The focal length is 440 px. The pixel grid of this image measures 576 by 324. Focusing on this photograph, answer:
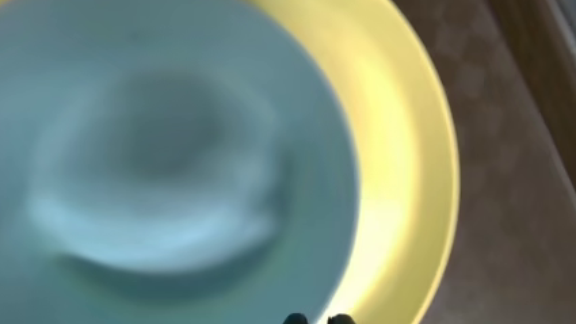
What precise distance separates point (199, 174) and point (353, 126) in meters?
0.059

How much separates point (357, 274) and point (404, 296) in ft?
0.063

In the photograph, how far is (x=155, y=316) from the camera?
0.503ft

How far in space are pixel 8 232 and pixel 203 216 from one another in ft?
0.209

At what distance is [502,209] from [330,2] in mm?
109

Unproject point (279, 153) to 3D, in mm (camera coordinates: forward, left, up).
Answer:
(158, 3, 3)

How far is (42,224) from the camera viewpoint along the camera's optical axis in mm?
154

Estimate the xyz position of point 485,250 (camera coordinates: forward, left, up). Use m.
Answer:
(0.177, -0.083, -0.037)

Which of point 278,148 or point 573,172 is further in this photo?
point 573,172

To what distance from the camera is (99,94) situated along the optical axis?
15.6 centimetres

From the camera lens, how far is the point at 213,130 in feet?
0.523

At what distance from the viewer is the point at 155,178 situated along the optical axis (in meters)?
0.159

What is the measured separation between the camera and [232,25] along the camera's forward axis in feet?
0.485

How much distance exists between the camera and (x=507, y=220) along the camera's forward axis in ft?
0.584

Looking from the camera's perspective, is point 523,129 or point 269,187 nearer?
point 269,187

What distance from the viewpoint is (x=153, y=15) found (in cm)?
14.7

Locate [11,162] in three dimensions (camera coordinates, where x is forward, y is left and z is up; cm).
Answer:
(15.0, 9.1, 0.0)

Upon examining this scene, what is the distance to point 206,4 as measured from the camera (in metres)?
0.145

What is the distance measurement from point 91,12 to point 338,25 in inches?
3.21

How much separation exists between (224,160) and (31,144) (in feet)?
0.209
